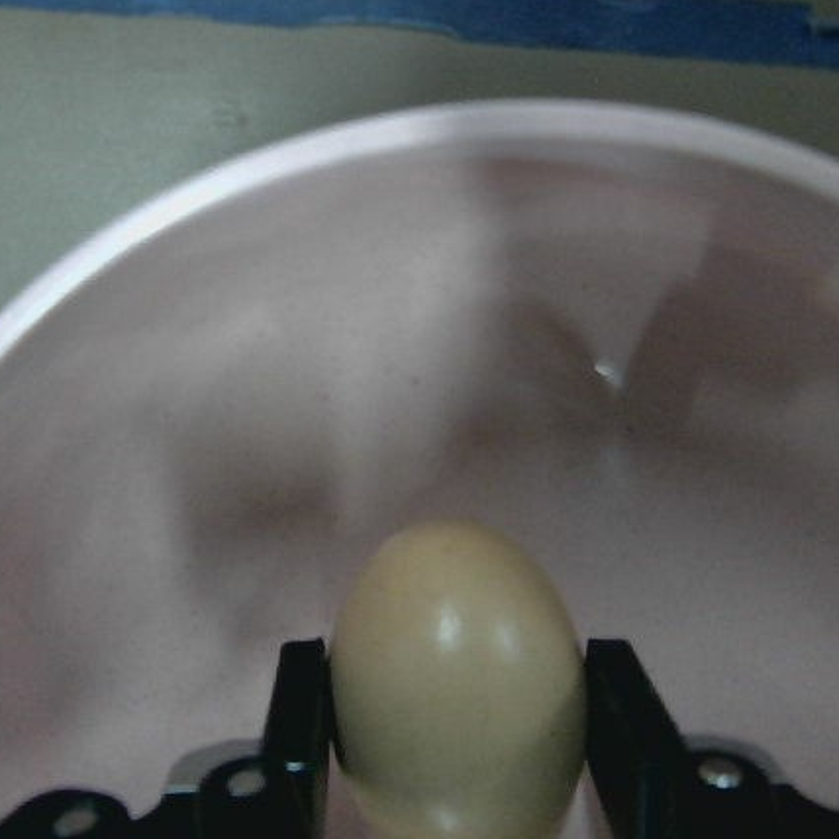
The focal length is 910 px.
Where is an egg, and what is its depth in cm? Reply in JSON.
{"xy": [459, 690], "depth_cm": 13.1}
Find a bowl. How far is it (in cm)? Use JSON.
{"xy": [659, 344], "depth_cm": 14.5}
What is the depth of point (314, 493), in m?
0.16
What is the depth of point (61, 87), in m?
0.15
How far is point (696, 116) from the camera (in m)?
0.15
